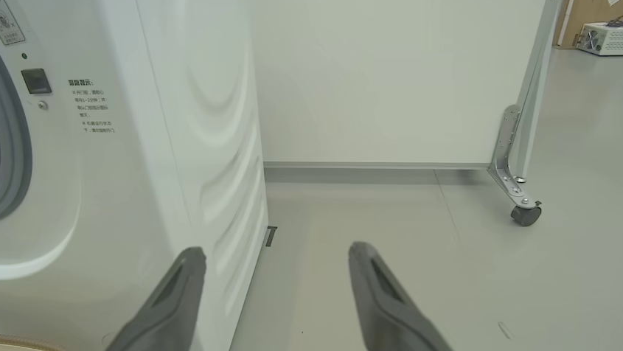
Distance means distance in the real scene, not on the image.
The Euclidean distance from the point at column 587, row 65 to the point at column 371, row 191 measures 192 centimetres.
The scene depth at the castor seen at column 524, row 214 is 89 centimetres.
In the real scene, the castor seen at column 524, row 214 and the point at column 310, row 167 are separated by 54 centimetres, point to point.
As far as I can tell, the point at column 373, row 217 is 94 centimetres from the camera.
